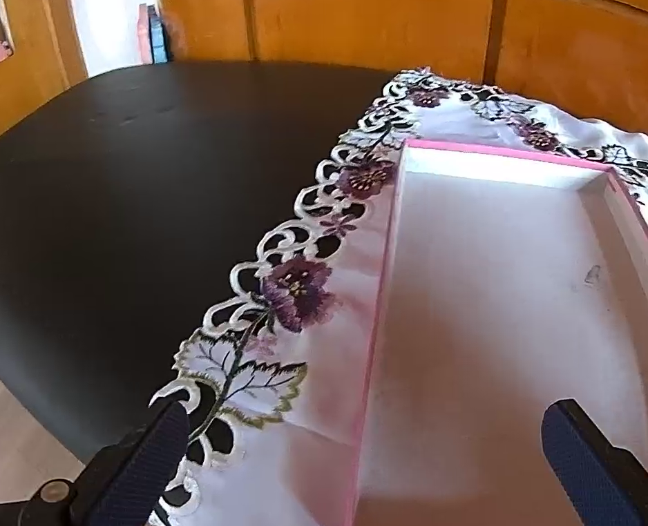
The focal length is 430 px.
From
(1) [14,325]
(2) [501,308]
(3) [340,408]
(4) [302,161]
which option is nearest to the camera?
(3) [340,408]

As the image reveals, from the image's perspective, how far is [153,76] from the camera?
643 mm

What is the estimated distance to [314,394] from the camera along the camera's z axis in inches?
8.29

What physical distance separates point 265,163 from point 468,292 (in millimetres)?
225

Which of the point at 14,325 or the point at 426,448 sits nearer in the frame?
the point at 426,448

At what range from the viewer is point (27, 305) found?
0.922ft

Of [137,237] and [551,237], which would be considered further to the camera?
[137,237]

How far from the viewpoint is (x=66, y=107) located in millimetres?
609

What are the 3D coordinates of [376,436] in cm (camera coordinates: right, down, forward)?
(2.4, 8.3, 19.1)

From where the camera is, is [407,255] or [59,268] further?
[59,268]

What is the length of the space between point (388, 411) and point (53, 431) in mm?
215

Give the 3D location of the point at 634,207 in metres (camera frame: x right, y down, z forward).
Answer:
(0.232, -0.045, 0.256)

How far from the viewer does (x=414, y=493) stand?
16.7 centimetres

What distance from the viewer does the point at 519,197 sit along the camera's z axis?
12.32 inches

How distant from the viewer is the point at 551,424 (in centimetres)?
9.6

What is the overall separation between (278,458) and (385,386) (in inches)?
2.58

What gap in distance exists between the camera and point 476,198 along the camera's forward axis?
31.5 cm

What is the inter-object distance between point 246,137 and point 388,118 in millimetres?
151

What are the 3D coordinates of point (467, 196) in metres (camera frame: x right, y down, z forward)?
(0.112, -0.053, 0.318)

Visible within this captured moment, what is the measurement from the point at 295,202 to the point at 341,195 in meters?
0.04

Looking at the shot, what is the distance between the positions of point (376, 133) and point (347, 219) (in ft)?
0.44

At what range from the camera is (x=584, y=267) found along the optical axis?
0.838 ft

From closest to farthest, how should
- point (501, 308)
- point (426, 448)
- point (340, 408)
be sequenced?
point (426, 448), point (340, 408), point (501, 308)
